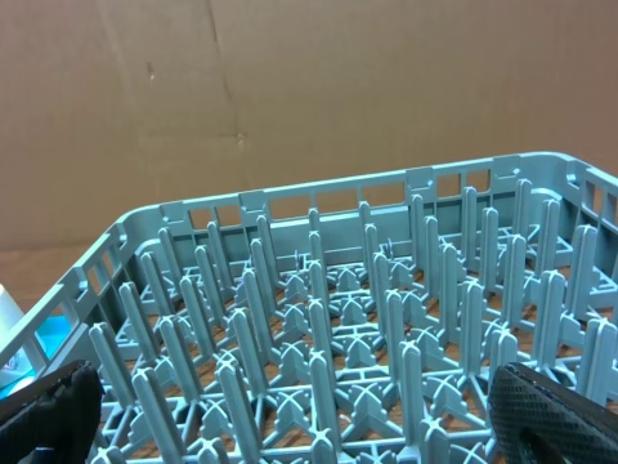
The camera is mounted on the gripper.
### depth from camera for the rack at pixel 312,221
about 47.4 centimetres

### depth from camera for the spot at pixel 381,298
about 38.7 centimetres

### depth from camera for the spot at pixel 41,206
about 66.7 centimetres

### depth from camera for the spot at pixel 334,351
about 37.1 centimetres

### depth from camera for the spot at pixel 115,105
about 58.6 centimetres

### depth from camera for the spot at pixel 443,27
about 52.4 centimetres

